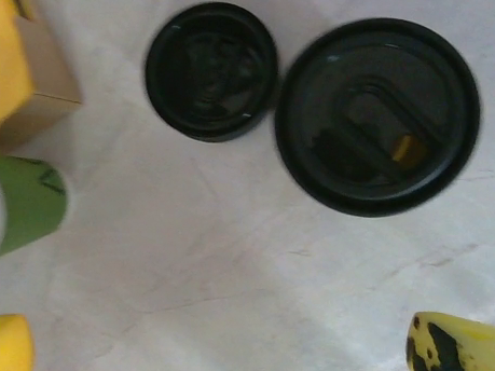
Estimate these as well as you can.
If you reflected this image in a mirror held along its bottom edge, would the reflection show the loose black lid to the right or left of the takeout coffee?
Left
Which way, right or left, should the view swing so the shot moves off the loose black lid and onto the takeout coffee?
Right
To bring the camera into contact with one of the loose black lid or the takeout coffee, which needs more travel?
The loose black lid
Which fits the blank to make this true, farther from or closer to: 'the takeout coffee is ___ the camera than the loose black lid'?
Closer to
